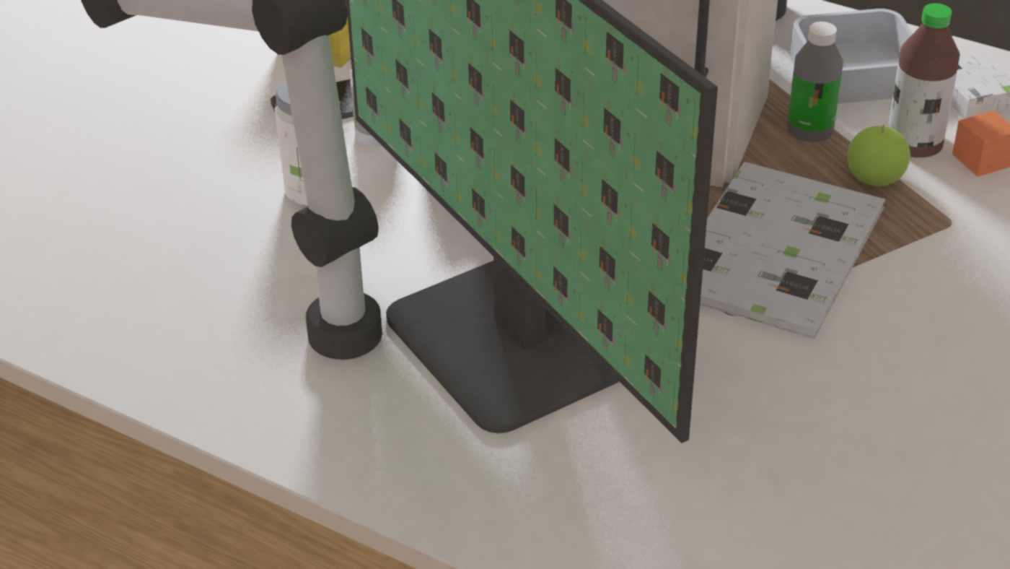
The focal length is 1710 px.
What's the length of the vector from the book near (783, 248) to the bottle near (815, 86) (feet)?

0.7 feet.

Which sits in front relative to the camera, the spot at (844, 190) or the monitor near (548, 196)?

The monitor near (548, 196).

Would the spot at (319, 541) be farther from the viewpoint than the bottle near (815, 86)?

Yep.

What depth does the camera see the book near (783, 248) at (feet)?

5.9 feet.

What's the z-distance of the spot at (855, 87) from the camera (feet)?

6.6 feet.

